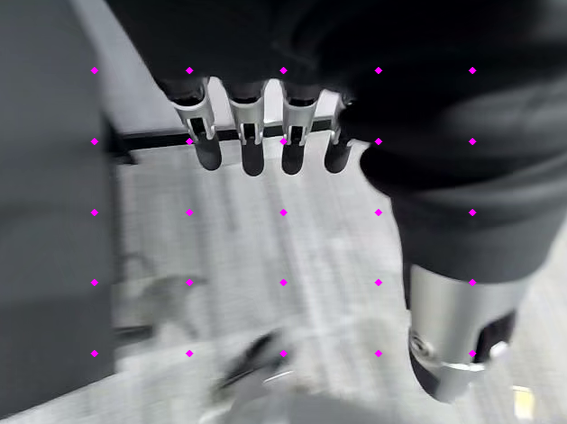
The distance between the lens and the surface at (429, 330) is 9.7 centimeters.
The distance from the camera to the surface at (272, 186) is 71.5 centimeters.
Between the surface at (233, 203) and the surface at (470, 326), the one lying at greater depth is the surface at (233, 203).
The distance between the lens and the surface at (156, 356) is 51.8 centimeters.
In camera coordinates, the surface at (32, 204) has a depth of 22.1 centimeters.
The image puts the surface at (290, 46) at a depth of 6.7 centimeters.
